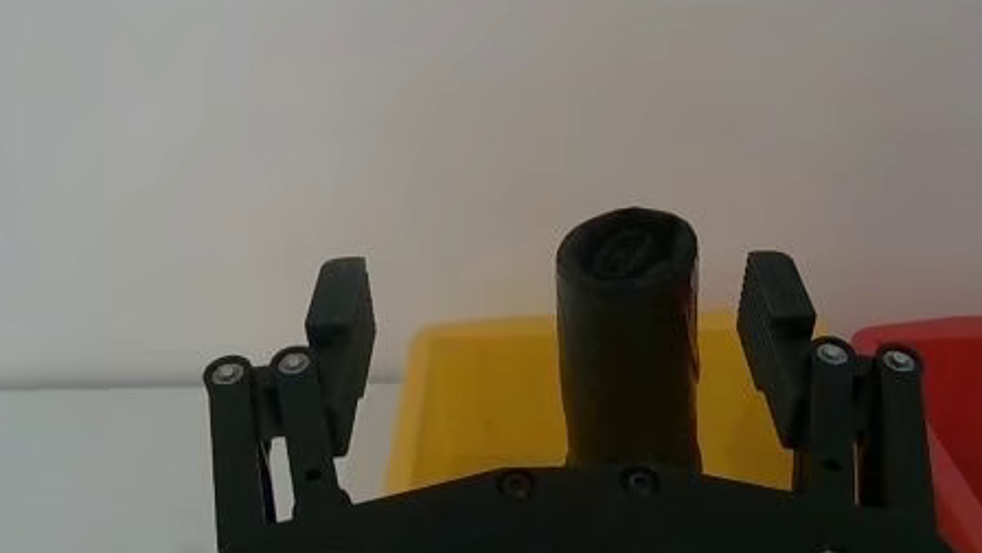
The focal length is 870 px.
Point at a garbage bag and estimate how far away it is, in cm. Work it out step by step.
Location: (634, 343)
Edges: (558, 341), (696, 339)
Span in the image = √((696 − 558)² + (341 − 339)²) = 138 px
Actual span ≈ 4.1 cm
Depth = focal length × actual span ÷ span in the image = 870 × 4.1 ÷ 138 = 25.8 cm
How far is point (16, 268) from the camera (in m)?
0.479
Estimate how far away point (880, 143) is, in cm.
42.6
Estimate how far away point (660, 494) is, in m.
0.123
